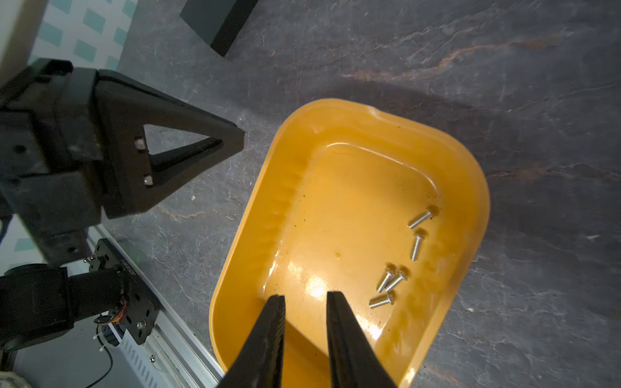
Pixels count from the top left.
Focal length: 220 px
the spot at pixel (433,46) or the spot at pixel (519,93) in front:
spot at pixel (519,93)
camera range to the spot at pixel (153,237) (m):
0.362
the spot at pixel (468,369) → the spot at pixel (519,93) length (m):
0.220
the spot at pixel (312,149) to the spot at pixel (281,311) straight line (m):
0.174
camera depth of the spot at pixel (539,66) (m):
0.179
camera range to the spot at pixel (468,369) (m):
0.180
